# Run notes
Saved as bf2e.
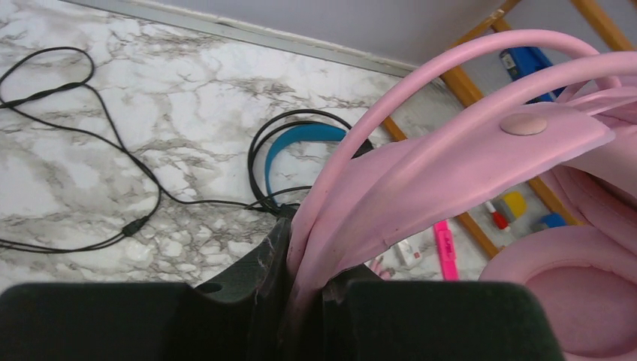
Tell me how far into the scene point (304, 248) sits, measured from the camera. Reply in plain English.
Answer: 10.0 cm from the camera.
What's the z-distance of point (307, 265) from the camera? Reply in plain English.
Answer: Depth: 9.1 cm.
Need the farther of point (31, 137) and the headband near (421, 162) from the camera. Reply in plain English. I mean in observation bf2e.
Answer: The more distant is point (31, 137).
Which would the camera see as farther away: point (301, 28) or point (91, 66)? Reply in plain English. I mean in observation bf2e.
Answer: It's point (301, 28).
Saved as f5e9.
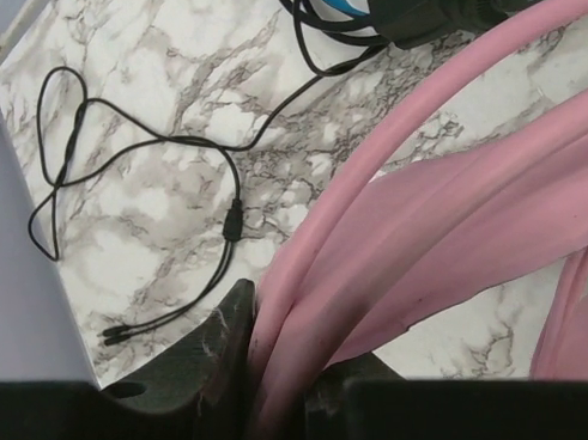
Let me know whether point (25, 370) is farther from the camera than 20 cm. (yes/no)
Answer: Yes.
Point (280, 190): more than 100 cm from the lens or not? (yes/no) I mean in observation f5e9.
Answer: No.
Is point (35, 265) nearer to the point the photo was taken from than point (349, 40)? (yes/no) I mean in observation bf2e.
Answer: Yes.
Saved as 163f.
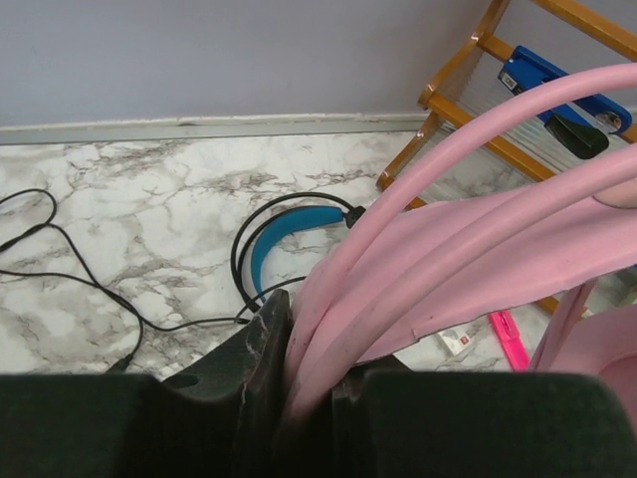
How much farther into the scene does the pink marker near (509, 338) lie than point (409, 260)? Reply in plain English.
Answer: That's about 43.8 cm.
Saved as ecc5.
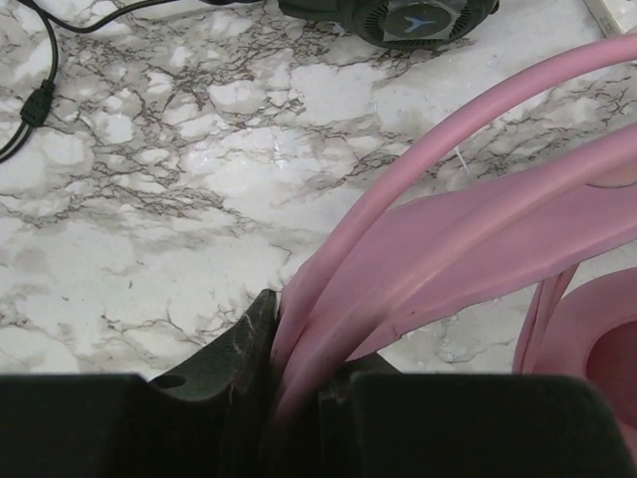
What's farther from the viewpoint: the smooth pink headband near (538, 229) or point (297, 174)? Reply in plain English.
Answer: That's point (297, 174).
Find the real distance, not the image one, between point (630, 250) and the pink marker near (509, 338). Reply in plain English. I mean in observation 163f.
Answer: ~50.3 cm
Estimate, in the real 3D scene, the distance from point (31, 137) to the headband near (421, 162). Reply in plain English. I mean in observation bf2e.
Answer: About 54.4 cm apart.
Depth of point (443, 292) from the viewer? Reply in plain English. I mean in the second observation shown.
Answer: It's about 8.6 cm away.
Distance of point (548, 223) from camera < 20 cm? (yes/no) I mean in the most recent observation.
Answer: Yes.
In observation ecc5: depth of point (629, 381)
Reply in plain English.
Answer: 14.6 cm from the camera.
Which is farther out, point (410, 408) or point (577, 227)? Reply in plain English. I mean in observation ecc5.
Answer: Point (577, 227) sits farther back.
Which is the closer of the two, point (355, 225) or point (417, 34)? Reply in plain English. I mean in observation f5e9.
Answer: Point (355, 225) is nearer the lens.
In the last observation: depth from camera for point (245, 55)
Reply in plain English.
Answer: Close to 30.1 cm.
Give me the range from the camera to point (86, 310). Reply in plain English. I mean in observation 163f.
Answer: About 53.2 cm from the camera.
